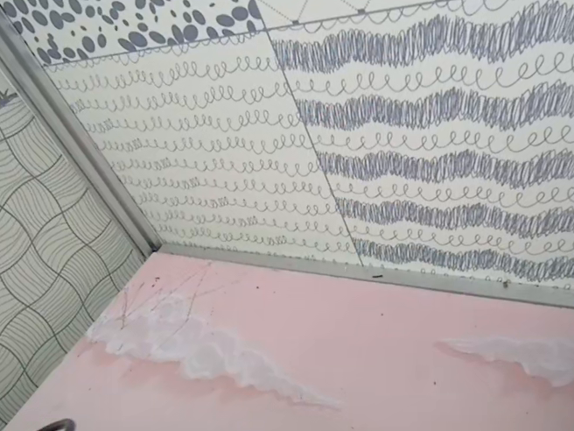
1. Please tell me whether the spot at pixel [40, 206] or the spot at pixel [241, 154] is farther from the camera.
the spot at pixel [40, 206]
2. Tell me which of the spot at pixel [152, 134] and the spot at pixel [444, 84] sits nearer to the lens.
the spot at pixel [444, 84]
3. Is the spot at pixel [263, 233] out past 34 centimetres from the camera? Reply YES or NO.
YES
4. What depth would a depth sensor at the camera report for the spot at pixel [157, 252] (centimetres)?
approximately 94.2 centimetres
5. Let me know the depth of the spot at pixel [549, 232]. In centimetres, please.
approximately 52.2 centimetres
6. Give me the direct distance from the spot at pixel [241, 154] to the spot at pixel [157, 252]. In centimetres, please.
approximately 30.6 centimetres
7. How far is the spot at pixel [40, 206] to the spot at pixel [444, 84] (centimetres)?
approximately 58.8 centimetres
